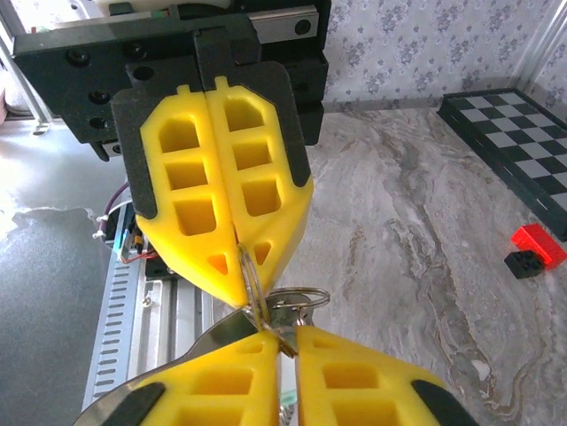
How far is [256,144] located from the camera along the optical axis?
0.100m

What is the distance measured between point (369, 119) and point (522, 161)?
0.280 metres

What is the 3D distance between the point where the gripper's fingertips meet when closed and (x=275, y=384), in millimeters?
28

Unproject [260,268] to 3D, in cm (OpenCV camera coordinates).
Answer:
(-0.7, 1.5, 9.6)

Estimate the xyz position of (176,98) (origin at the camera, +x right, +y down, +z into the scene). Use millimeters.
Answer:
(-31, -33, 99)

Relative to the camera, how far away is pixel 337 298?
433 millimetres

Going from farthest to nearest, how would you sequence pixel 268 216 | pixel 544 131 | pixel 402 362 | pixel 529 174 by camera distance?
pixel 544 131, pixel 529 174, pixel 268 216, pixel 402 362

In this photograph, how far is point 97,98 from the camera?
118 millimetres

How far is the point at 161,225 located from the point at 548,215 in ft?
1.996

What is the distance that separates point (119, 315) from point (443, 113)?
27.28 inches

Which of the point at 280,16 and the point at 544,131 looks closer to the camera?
the point at 280,16

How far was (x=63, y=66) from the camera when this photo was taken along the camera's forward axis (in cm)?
10.3

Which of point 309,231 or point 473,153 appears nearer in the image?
point 309,231

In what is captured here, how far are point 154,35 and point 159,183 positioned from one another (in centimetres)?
4.6

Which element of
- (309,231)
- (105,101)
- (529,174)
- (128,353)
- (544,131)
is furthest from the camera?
(544,131)

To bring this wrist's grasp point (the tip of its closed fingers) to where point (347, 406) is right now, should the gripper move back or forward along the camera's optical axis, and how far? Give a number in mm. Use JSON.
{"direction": "back", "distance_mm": 35}

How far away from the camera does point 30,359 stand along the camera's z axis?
36.7 cm

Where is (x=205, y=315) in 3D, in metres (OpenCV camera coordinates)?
(-0.095, 0.121, 0.410)

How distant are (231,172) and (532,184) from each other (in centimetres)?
59.7

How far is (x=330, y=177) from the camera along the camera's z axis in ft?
1.917

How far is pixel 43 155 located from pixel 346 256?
0.533m

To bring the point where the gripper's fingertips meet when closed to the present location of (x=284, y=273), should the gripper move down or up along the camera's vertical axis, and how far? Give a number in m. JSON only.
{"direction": "down", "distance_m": 0.044}

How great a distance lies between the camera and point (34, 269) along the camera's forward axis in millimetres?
440

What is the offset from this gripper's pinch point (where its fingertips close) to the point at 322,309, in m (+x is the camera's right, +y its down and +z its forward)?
(0.044, 0.081, 0.328)

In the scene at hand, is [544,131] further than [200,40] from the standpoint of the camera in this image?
Yes

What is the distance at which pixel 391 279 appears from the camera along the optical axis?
1.491ft

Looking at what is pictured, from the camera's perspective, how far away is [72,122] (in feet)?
0.400
